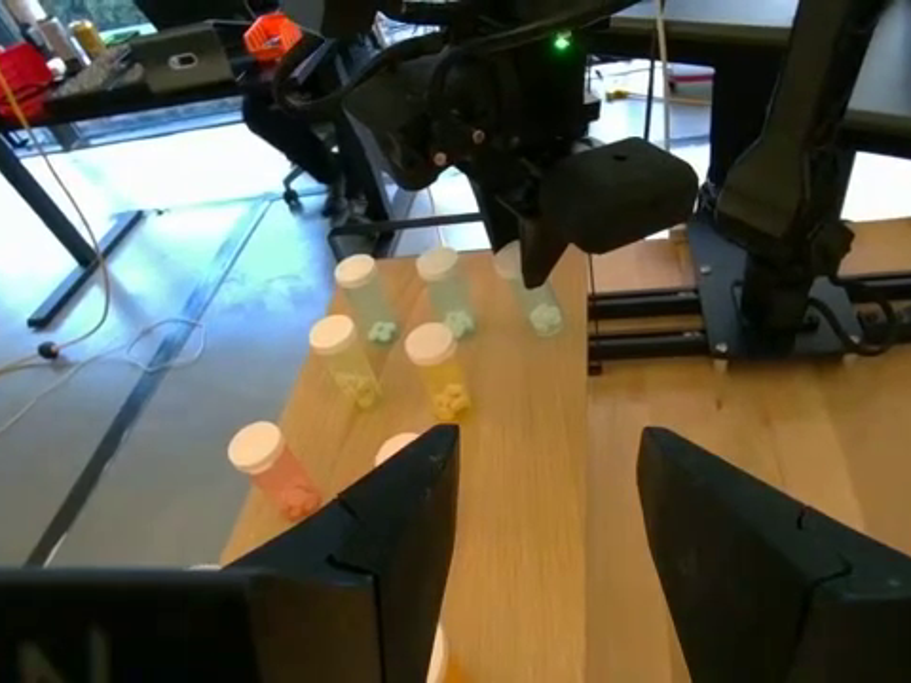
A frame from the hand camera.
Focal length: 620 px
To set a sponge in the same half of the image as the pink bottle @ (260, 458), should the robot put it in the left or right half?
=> left
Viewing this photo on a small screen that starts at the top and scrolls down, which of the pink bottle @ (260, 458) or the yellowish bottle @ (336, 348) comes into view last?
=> the pink bottle
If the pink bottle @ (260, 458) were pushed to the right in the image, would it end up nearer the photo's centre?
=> yes
